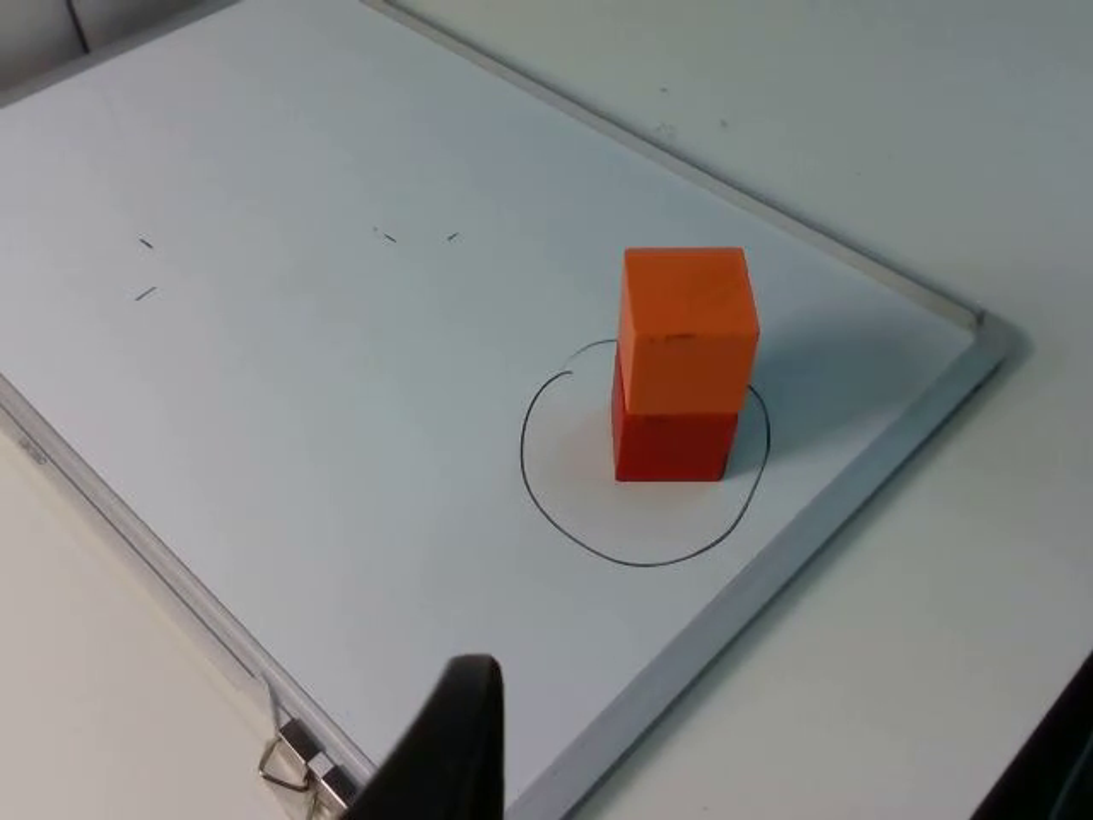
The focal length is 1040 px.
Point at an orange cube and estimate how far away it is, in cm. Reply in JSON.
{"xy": [689, 323], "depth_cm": 41.3}
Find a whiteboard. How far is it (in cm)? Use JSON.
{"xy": [309, 251], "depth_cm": 59.6}
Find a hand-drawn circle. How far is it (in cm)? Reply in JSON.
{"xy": [704, 547], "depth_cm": 46.6}
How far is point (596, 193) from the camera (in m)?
0.63
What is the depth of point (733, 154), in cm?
66.3
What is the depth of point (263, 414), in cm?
51.9
